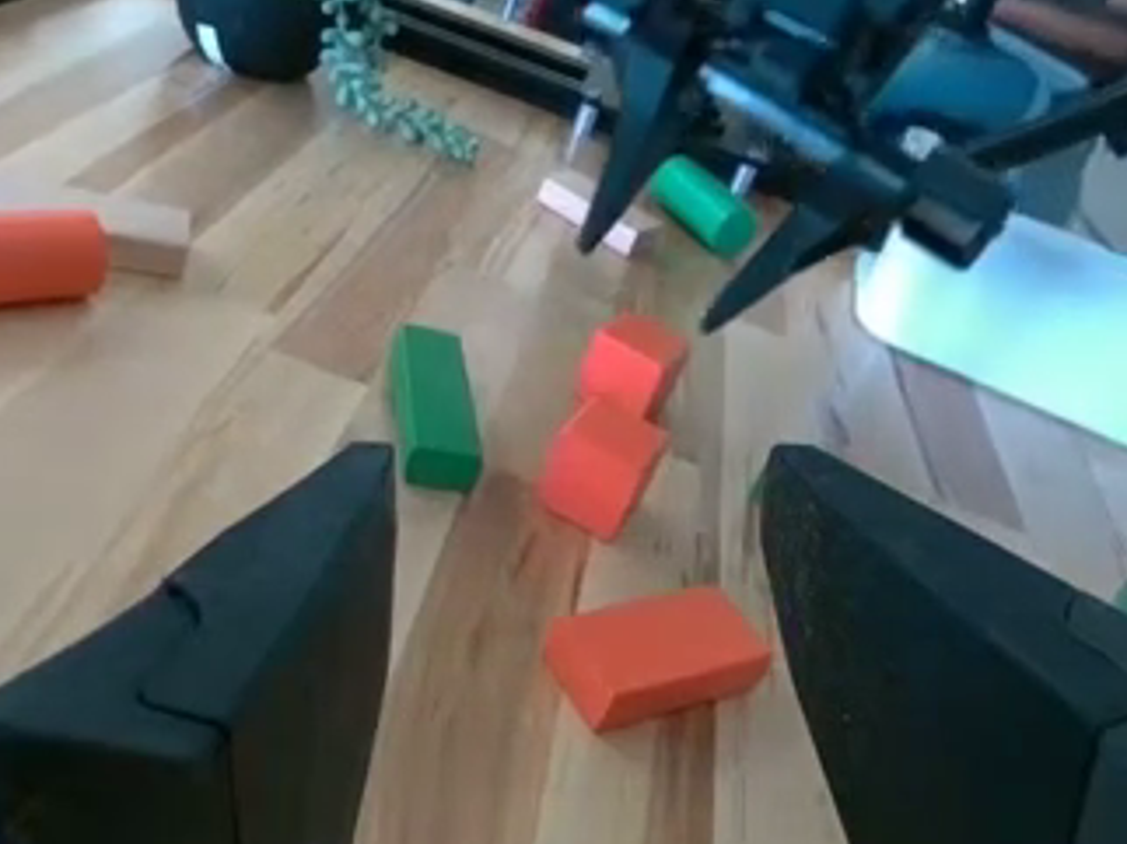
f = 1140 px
- If the arm slides the green bar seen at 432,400 to the right in the image, does that move it away from or toward the red block seen at 656,656?
A) toward
B) away from
- A) toward
- If y counts upward from the bottom of the image, does max(y of the green bar, y of the red block seen at 656,656) equal the y of the green bar?
A) no
B) yes
- B) yes
- From the camera's view, which side of the green bar should I push, right or left, to slide it toward the red block seen at 656,656?
A) right
B) left
- B) left
